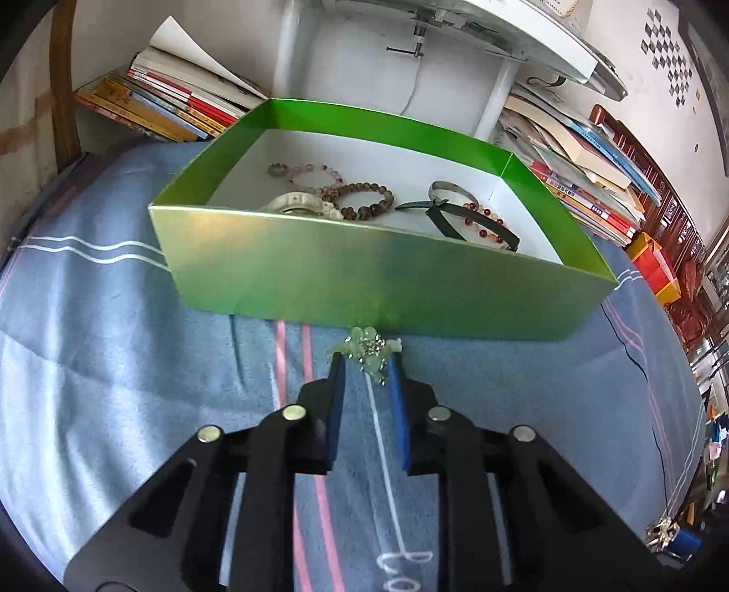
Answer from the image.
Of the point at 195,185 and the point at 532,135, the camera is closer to the point at 195,185.
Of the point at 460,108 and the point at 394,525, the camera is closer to the point at 394,525.
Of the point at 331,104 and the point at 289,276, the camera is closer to the point at 289,276.
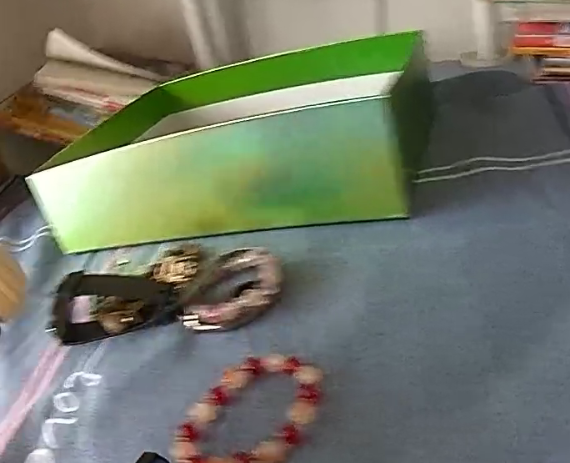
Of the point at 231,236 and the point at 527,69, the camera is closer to the point at 231,236.
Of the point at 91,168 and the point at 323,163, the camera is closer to the point at 323,163.
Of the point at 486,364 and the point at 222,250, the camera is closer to the point at 486,364.
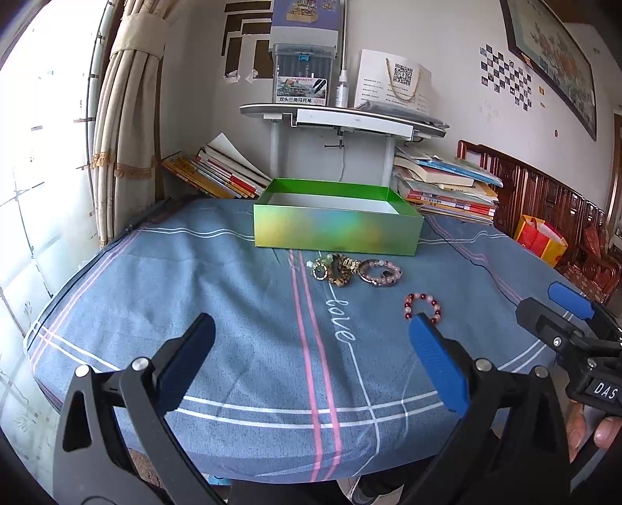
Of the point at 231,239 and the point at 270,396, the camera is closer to the point at 270,396.
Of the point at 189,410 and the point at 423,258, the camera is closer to the point at 189,410.
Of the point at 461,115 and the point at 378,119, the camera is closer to the point at 378,119.
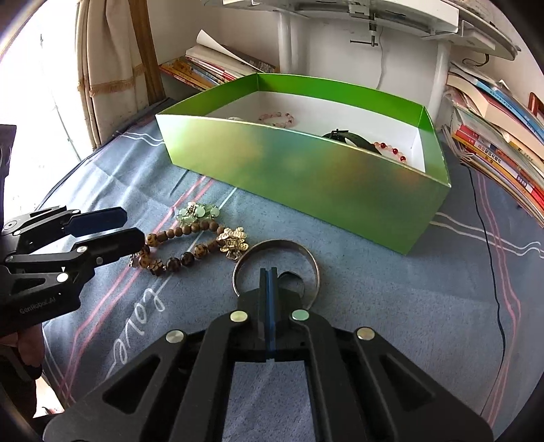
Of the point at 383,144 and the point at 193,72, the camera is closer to the point at 383,144.
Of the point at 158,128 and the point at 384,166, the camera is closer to the point at 384,166.
